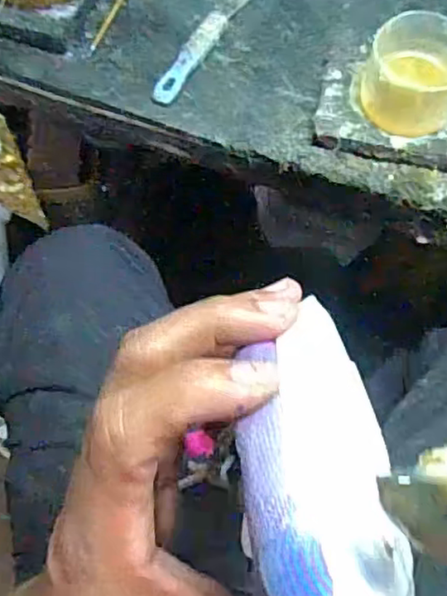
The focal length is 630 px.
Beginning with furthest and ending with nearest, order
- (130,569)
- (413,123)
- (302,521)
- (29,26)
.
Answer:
(29,26)
(413,123)
(130,569)
(302,521)

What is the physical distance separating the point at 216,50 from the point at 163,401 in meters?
0.39

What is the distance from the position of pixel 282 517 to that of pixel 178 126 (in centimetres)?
36.3

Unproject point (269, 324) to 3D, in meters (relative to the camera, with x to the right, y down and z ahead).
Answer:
(0.014, 0.008, 0.190)

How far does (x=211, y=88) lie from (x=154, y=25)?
79mm

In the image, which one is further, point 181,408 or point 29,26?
point 29,26

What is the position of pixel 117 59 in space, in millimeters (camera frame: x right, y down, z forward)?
(-82, -186, 477)

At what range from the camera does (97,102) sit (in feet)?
1.55

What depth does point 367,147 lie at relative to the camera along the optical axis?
0.44 metres

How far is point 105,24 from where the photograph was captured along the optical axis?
0.49 m

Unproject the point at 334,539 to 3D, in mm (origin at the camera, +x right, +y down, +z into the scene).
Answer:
(25, 55, 148)

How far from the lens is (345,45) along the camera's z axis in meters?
0.47

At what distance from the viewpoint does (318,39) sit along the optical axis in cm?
48.1

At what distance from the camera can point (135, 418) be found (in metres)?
0.16

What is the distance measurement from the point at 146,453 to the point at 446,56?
387mm

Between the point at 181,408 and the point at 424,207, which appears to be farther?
the point at 424,207

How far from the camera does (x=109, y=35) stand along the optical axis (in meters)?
0.48

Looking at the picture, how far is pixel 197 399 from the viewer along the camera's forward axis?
16.0 centimetres

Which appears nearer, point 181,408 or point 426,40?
point 181,408

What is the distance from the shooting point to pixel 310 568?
0.14 m

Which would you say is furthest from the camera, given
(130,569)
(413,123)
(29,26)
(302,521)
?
(29,26)

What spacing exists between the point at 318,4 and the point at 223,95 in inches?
4.51
